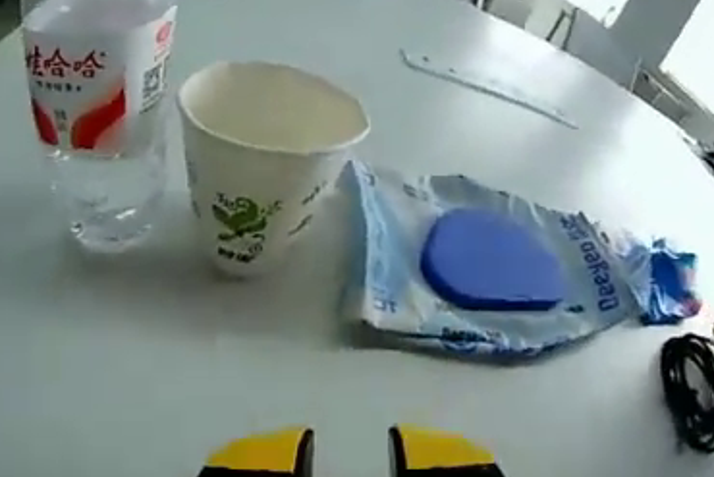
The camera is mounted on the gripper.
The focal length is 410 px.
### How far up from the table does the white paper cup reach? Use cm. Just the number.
8

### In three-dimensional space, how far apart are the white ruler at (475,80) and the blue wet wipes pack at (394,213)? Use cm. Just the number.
34

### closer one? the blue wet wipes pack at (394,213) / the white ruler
blue wet wipes pack

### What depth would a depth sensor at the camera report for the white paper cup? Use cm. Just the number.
18

